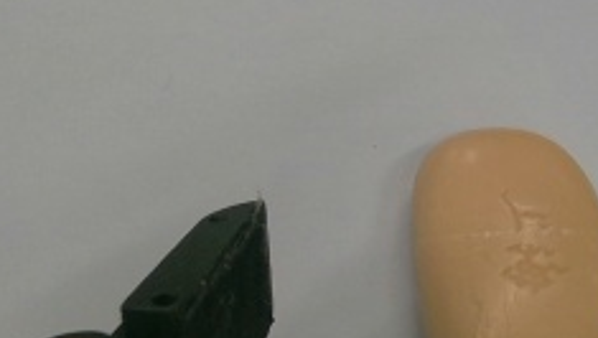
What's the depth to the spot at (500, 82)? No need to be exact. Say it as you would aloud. Two hundred six millimetres.
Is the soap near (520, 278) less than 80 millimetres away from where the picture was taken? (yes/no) No.
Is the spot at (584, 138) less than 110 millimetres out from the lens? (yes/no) No.
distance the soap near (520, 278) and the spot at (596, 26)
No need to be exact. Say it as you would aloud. One hundred forty-two millimetres.
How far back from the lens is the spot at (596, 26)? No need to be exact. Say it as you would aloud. Two hundred twenty-one millimetres.
